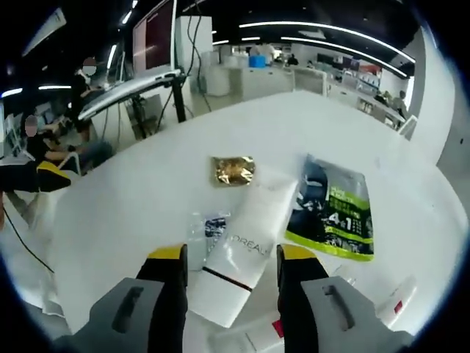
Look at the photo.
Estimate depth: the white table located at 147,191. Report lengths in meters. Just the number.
0.197
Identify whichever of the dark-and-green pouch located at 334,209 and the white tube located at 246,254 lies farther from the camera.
dark-and-green pouch
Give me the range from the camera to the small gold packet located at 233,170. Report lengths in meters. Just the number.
0.220
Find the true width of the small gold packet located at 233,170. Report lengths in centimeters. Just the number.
5.6
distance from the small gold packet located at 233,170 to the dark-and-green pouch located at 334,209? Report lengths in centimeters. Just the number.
14.8
